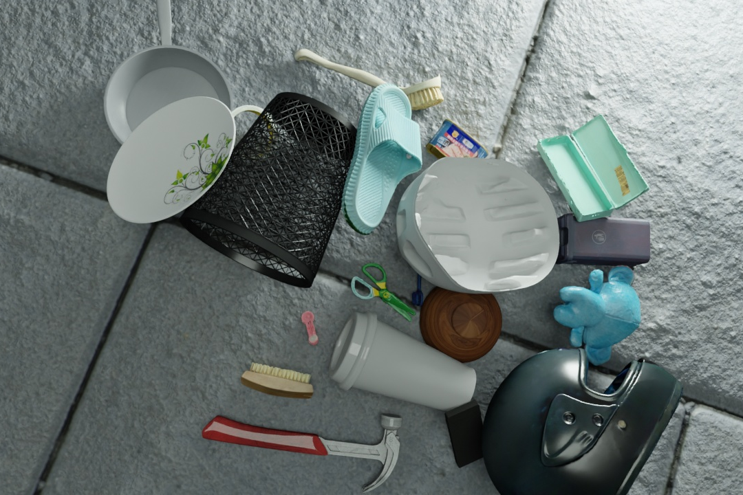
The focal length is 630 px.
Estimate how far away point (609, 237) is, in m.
1.08
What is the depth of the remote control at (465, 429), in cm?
104.4
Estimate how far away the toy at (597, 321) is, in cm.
110.0
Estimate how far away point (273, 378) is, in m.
1.00
